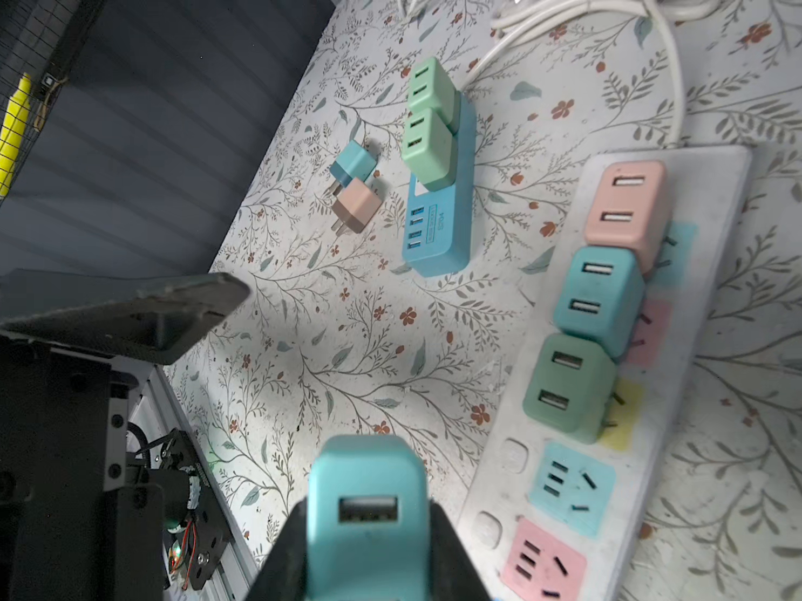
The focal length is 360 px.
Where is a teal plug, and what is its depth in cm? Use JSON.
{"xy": [368, 505], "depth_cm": 7.6}
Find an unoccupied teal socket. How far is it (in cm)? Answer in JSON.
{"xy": [571, 487], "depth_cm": 18.7}
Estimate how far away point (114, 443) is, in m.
0.154
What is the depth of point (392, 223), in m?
0.381
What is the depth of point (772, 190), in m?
0.195
